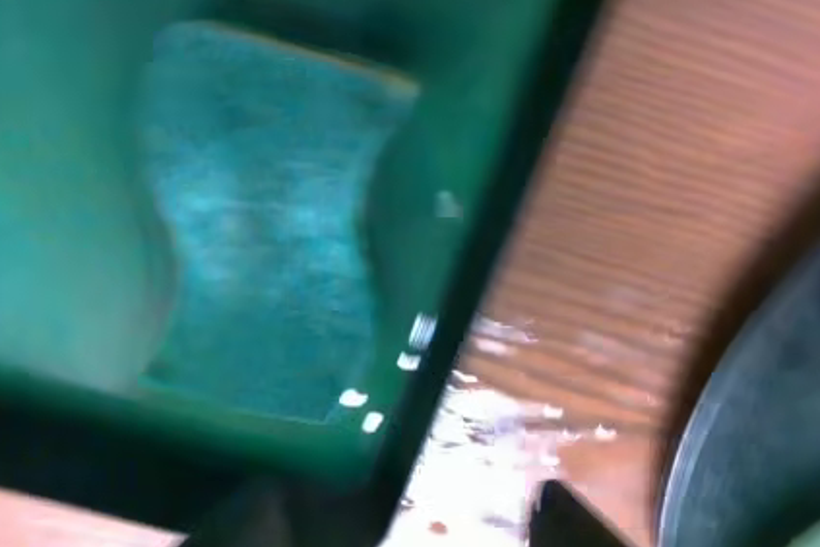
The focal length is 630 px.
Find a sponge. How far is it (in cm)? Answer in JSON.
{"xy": [274, 119], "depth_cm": 17.5}
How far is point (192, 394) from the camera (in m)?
0.20
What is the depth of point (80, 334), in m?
0.23
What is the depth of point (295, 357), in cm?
20.1
